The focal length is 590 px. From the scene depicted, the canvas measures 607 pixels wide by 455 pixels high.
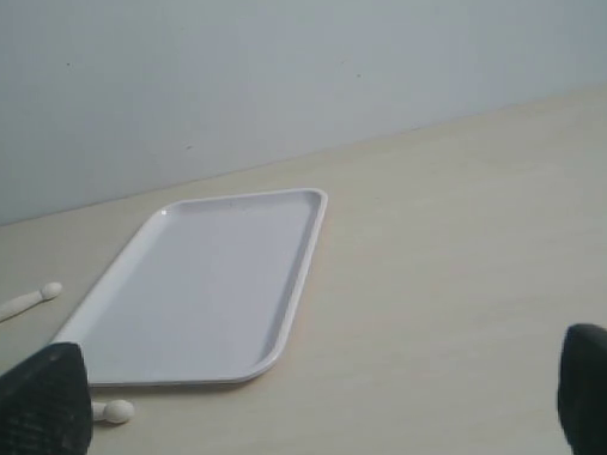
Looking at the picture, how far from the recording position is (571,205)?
1.625ft

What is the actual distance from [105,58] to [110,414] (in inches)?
15.20

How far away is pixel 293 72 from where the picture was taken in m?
0.645

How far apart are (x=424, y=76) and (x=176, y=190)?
315mm

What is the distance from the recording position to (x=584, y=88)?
2.224 feet

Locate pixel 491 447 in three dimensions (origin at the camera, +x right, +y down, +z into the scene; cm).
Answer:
(10.1, 11.8, 32.2)

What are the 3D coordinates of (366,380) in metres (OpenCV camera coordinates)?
(0.041, 0.098, 0.381)

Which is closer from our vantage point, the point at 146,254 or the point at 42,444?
the point at 42,444

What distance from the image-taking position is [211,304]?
0.486 metres

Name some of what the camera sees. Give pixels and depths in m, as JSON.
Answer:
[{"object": "tray", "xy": [206, 285], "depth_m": 0.511}]

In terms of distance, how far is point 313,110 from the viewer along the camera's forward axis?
671 millimetres

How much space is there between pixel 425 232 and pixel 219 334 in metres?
0.194

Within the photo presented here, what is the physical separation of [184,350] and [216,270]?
0.330ft

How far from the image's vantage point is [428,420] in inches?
13.60

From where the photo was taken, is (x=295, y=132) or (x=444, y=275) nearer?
(x=444, y=275)

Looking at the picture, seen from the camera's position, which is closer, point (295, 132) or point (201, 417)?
point (201, 417)

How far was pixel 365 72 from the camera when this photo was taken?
650 millimetres

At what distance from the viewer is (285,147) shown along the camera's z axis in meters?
0.693
